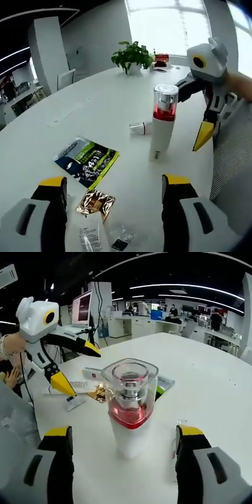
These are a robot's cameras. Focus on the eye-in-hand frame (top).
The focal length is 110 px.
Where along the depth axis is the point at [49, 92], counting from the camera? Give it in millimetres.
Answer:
2170 mm
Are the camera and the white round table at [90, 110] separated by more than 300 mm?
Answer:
yes
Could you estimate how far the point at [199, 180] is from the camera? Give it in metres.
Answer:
0.184 m
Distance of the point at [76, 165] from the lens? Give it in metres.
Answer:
0.244 m
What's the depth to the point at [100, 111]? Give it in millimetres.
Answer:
457 mm
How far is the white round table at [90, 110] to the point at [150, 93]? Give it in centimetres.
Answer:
32.1 cm
